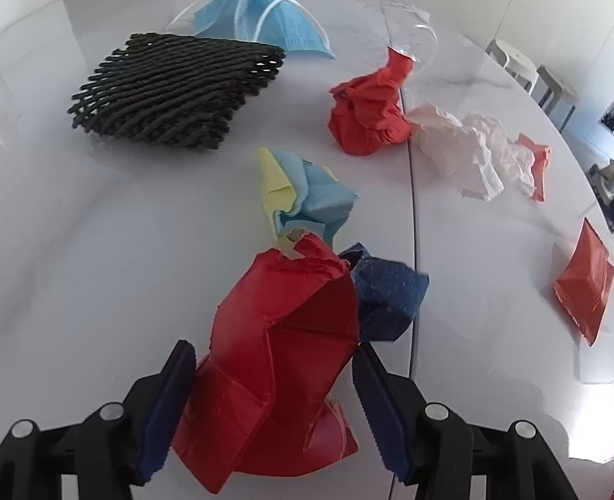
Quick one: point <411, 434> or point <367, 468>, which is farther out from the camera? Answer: Point <367, 468> is the farther one.
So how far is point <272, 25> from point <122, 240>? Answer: The distance is about 0.208 m.
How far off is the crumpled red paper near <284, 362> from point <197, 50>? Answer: My estimate is 0.210 m.
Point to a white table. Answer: <18, 257>
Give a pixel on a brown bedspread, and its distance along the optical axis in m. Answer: This photo doesn't show any brown bedspread.
